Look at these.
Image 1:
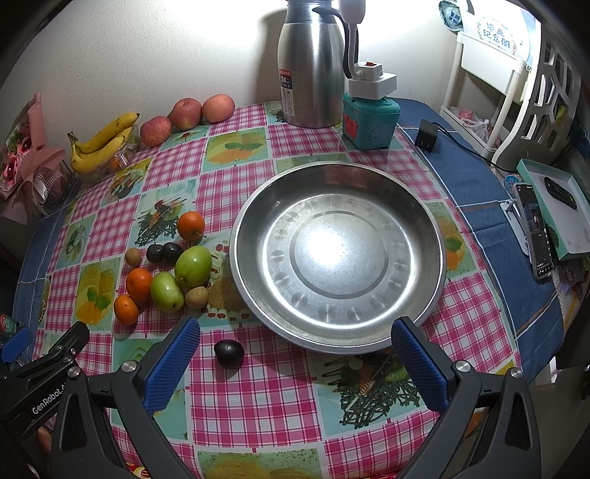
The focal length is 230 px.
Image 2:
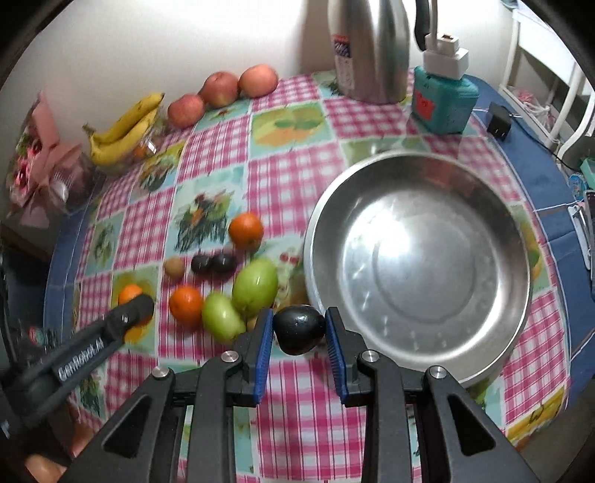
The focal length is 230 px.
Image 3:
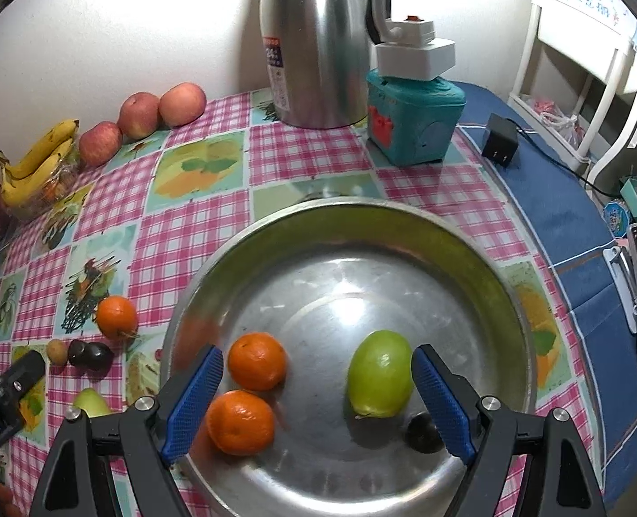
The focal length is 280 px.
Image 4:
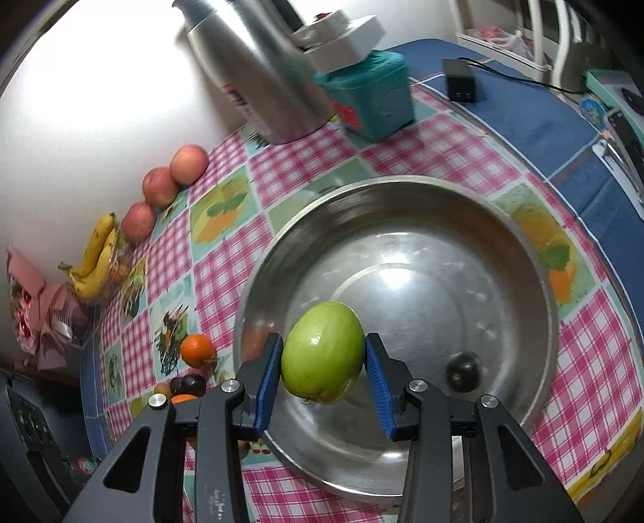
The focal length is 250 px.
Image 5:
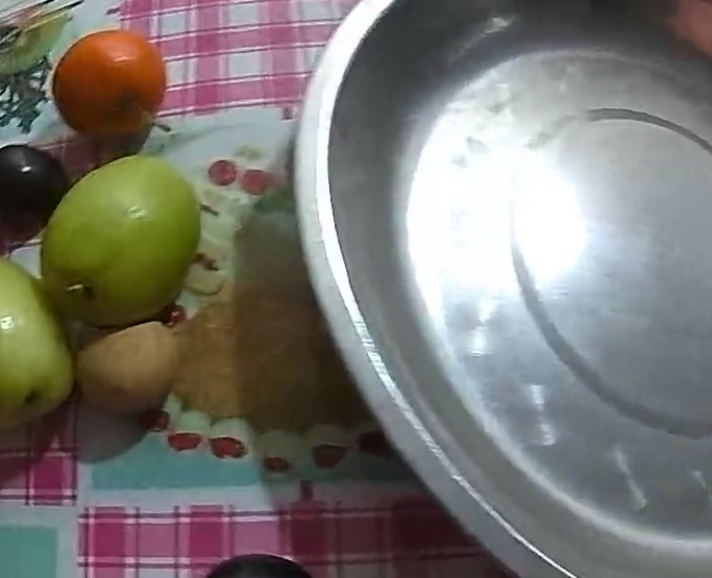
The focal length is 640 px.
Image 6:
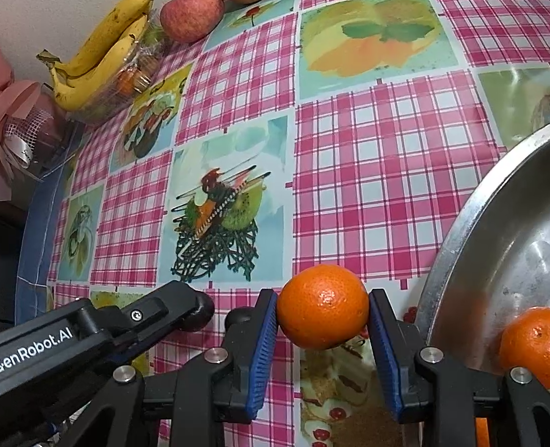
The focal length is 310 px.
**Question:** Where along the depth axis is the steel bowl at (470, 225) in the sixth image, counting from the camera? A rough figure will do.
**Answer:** 0.10 m

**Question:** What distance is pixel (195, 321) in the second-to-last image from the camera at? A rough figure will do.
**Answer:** 0.18 m

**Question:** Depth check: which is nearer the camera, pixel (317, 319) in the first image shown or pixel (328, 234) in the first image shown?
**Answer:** Pixel (317, 319) in the first image shown

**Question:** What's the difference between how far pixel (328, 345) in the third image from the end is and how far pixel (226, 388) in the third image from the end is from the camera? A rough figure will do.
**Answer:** 0.03 m

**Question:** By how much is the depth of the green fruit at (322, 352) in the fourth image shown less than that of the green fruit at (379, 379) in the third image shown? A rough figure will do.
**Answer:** 0.03 m

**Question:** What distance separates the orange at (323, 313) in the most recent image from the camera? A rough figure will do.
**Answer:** 0.10 m

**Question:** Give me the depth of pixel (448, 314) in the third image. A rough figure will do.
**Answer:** 0.18 m

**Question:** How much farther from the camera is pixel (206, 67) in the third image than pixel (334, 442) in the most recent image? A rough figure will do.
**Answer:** 0.20 m

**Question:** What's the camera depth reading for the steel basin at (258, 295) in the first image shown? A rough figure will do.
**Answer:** 0.22 m

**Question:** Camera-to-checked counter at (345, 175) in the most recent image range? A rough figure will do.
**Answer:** 0.17 m

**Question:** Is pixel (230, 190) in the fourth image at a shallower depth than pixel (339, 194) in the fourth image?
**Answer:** No

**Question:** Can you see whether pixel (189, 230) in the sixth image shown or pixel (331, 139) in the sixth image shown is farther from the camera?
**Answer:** Pixel (189, 230) in the sixth image shown

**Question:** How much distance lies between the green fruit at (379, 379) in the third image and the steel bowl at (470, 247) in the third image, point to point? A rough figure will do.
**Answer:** 0.11 m

